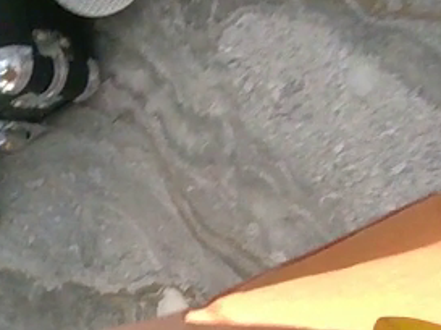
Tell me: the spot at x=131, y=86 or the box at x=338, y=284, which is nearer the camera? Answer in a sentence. Of the two, the spot at x=131, y=86 and the box at x=338, y=284, the one nearest the camera is the box at x=338, y=284.
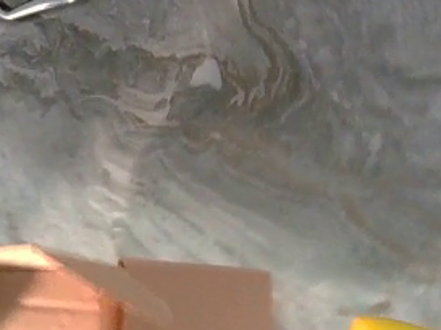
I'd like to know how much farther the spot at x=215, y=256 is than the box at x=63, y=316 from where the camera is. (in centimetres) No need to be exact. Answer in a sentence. With the box at x=63, y=316 set to zero depth, the spot at x=215, y=256 sits at 12 centimetres.
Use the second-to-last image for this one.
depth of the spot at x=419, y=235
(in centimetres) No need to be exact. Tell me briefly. The camera depth at the spot at x=419, y=235 is 11 centimetres.
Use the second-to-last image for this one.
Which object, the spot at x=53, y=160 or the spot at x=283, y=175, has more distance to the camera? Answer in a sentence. Between the spot at x=53, y=160 and the spot at x=283, y=175, the more distant from the lens is the spot at x=53, y=160.
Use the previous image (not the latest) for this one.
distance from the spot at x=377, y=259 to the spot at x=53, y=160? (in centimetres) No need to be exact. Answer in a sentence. As the crow flies, the spot at x=377, y=259 to the spot at x=53, y=160 is 24 centimetres.
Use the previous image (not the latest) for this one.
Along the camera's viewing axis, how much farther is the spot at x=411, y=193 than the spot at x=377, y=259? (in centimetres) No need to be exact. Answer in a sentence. Taking the spot at x=377, y=259 as the reference, the spot at x=411, y=193 is farther away by 12 centimetres.
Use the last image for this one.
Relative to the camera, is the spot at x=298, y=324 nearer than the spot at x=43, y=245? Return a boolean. True
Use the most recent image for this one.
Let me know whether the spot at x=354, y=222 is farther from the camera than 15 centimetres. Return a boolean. True
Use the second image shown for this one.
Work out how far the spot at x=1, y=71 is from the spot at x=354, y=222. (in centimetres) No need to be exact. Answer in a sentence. The spot at x=1, y=71 and the spot at x=354, y=222 sit about 30 centimetres from each other.
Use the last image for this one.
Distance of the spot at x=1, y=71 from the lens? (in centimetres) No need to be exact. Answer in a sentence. The spot at x=1, y=71 lies at roughly 46 centimetres from the camera.
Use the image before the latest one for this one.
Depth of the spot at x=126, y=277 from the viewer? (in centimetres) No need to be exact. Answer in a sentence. The distance between the lens and the spot at x=126, y=277 is 30 centimetres.
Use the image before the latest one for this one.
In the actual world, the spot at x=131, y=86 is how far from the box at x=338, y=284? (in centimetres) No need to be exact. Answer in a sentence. The distance from the spot at x=131, y=86 to the box at x=338, y=284 is 21 centimetres.
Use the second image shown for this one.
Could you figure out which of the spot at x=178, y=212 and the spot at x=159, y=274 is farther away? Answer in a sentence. When the spot at x=178, y=212 and the spot at x=159, y=274 are compared by camera distance, the farther is the spot at x=178, y=212.
